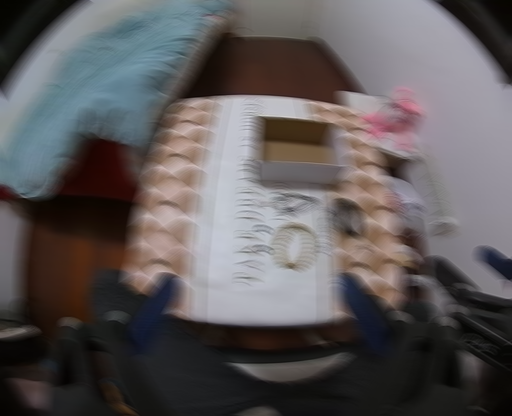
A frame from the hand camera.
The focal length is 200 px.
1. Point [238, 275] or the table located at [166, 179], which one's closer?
Point [238, 275].
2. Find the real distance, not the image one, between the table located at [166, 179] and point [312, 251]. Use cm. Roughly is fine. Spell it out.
Thirty-four centimetres.
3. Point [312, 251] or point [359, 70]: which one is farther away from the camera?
Point [359, 70].
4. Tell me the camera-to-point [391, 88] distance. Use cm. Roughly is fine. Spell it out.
Seventy-five centimetres.
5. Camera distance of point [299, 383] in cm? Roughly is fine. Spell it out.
Twenty-five centimetres.
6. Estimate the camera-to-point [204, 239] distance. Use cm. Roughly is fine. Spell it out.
Thirty-five centimetres.
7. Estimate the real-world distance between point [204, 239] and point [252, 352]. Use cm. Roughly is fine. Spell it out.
Twenty-five centimetres.
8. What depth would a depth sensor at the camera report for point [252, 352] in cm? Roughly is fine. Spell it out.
Thirty-three centimetres.
